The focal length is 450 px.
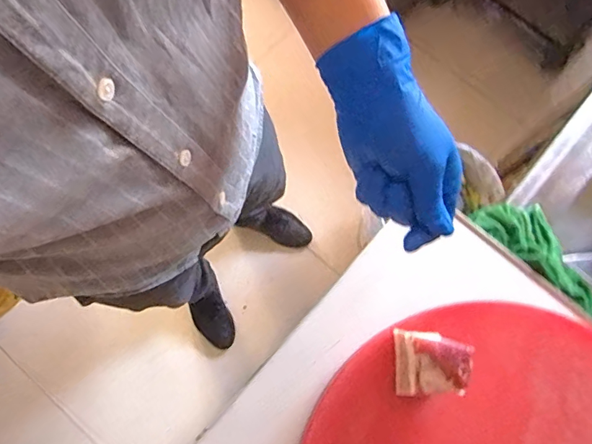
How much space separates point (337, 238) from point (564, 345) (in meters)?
0.947

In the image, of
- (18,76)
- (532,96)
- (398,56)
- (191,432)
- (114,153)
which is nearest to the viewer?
(18,76)

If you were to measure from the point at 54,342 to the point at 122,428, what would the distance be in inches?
12.75

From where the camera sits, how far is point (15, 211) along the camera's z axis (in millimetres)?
215

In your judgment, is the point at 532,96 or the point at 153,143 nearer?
the point at 153,143

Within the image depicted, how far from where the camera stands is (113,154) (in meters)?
0.257

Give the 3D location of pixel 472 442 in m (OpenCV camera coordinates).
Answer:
(0.174, 0.218, 0.435)

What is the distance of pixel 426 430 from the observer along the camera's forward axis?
434 mm

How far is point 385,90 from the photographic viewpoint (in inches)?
12.63

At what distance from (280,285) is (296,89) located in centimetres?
62.2

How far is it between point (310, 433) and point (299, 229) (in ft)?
3.205

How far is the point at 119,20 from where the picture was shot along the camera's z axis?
22.4 cm

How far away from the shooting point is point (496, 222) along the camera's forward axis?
560 millimetres

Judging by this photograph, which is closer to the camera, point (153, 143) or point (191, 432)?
point (153, 143)

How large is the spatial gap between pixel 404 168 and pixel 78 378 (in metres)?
1.275

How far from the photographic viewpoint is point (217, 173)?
13.82 inches

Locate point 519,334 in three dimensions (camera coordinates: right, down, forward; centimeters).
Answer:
(23.3, 11.7, 46.4)

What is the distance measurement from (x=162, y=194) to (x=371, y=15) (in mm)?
193

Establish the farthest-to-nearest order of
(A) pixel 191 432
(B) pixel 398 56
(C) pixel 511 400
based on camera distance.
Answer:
(A) pixel 191 432
(C) pixel 511 400
(B) pixel 398 56

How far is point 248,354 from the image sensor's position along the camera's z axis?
4.239 ft

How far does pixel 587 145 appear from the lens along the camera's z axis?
25.46 inches

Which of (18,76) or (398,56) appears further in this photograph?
(398,56)

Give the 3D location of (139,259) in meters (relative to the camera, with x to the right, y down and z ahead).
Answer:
(-0.126, 0.030, 0.359)
